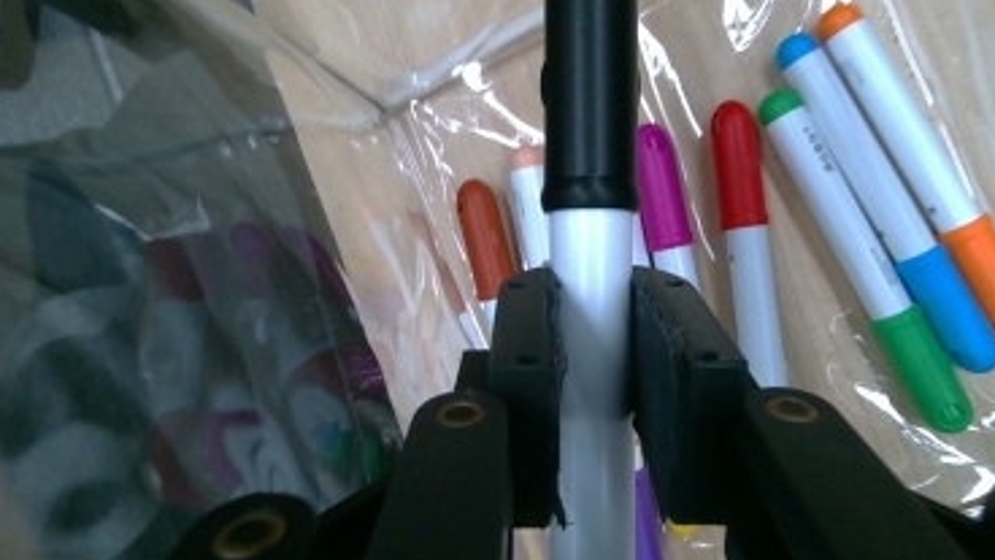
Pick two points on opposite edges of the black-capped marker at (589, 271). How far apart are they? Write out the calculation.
Actual size ≈ 1.4 cm
Edge pixels: (555, 271), (631, 271)
Apparent size = 631 − 555 = 76 px
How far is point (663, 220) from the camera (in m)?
0.212
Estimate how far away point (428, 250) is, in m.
0.241
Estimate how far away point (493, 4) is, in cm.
23.4
